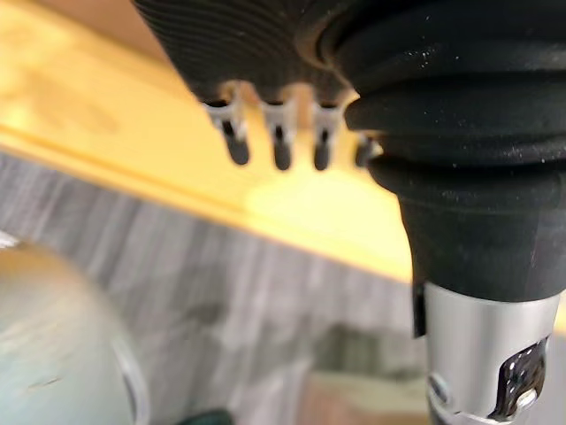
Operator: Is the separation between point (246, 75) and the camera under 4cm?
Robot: No.
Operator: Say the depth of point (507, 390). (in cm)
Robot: Looks like 7.0cm.
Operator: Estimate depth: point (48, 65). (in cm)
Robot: Approximately 25.7cm.
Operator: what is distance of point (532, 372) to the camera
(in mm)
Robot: Depth: 69mm.
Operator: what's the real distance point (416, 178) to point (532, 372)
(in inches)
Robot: Around 2.3in, point to point.
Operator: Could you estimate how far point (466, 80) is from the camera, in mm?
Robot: Point (466, 80) sits about 49mm away.
